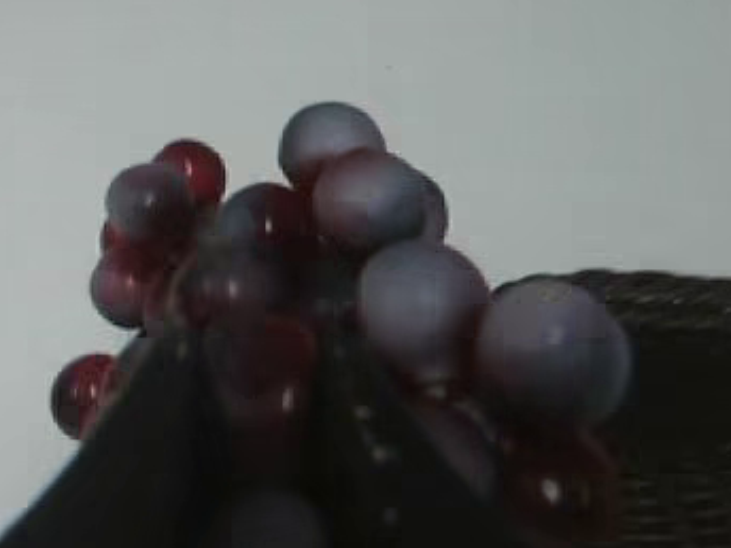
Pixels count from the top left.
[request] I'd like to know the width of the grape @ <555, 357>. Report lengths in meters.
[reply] approx. 0.017 meters
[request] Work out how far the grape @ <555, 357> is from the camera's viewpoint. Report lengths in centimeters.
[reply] approx. 11.4 centimeters
